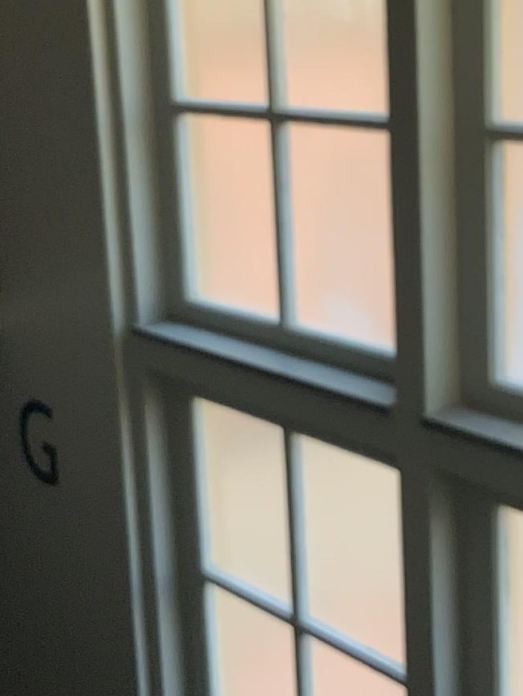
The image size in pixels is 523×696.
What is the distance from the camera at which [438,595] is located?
4447 mm

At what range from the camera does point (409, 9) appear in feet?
12.6

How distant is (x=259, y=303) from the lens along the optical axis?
486cm

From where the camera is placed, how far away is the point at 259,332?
192 inches

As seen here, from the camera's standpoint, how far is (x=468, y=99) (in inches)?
154

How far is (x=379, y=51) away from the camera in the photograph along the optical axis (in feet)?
13.5

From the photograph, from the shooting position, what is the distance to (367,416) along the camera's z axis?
447cm

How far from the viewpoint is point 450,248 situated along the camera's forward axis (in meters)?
4.04
